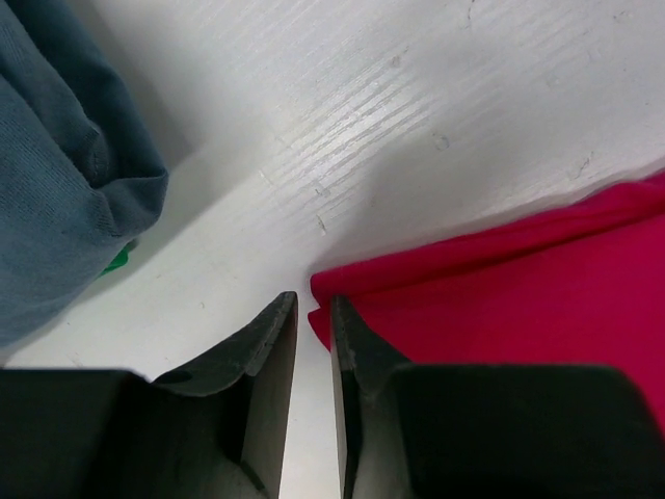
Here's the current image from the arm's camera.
**Find the depth of the point at 631,247. A rough figure will do.**
roughly 13 cm

**Find the depth of the point at 471,355. A rough figure will do.**
roughly 16 cm

**Find the depth of the point at 568,44. A rough figure will do.**
roughly 11 cm

